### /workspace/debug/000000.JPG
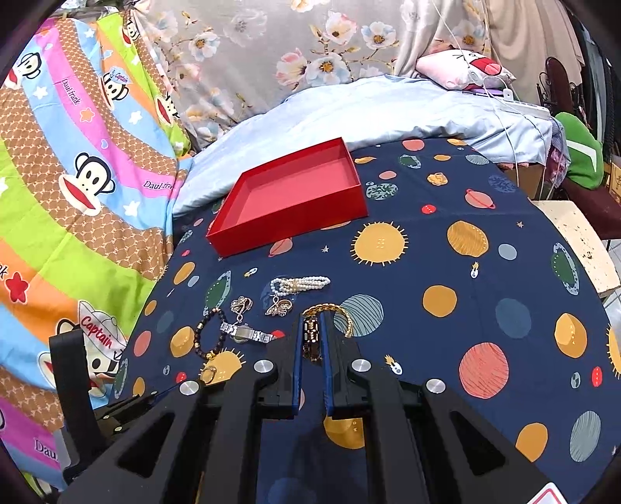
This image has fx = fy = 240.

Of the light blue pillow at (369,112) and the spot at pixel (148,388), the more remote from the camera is the light blue pillow at (369,112).
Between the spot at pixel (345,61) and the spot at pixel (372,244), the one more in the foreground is the spot at pixel (372,244).
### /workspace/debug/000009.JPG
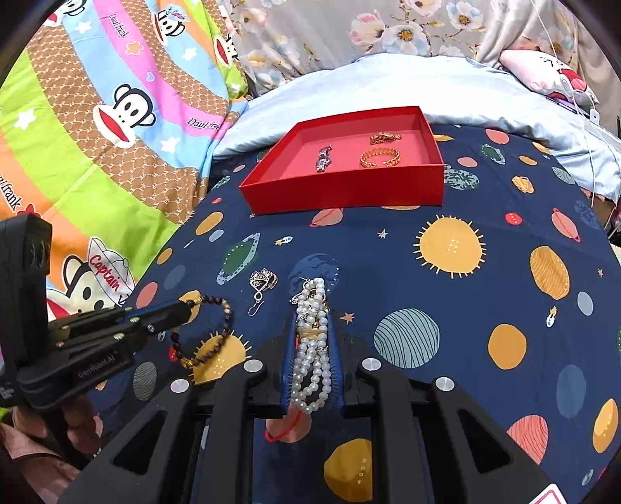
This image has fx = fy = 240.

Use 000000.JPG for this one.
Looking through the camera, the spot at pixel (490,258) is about 0.207 meters away.
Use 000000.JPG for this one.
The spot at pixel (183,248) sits 0.471 meters from the camera.
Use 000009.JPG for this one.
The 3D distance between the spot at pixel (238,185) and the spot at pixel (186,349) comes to 0.316 meters.
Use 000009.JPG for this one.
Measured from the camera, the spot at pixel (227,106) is 0.667 meters away.
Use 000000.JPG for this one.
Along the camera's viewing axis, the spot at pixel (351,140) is 0.471 meters out.
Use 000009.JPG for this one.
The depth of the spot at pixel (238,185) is 0.423 meters.
